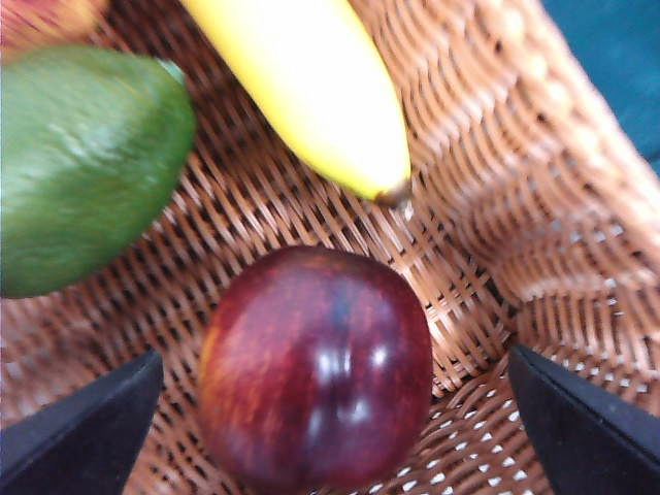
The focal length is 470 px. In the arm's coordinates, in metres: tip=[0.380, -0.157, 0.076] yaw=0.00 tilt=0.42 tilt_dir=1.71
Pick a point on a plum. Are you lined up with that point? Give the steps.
Plum: pixel (315, 366)
Where the gripper would land: (341, 360)
Offset right in the image ~ -0.005 m
Offset up in the image ~ 0.002 m
Image right, in the arm's axes = (cos(yaw), sin(yaw)) = (cos(0.00), sin(0.00)) = (1.000, 0.000)
Image up, in the arm's axes = (-sin(yaw), cos(yaw)) = (0.000, 1.000)
Move = offset right * image right + offset up * image up = -0.005 * (1.000, 0.000) + 0.002 * (0.000, 1.000) = (-0.005, 0.002) m
Goal = tip + move = (0.380, -0.157) + (-0.005, 0.002) = (0.375, -0.155) m
Length of the move = sqrt((-0.005)**2 + 0.002**2) = 0.005 m
Lined up (within 0.02 m)? 0.005 < 0.02, so yes
